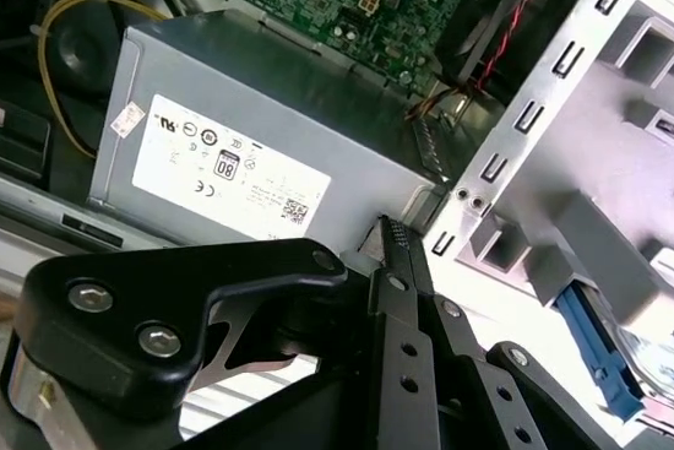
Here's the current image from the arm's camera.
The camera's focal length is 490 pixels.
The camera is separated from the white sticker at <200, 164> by 205 mm.
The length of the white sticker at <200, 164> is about 76 mm.
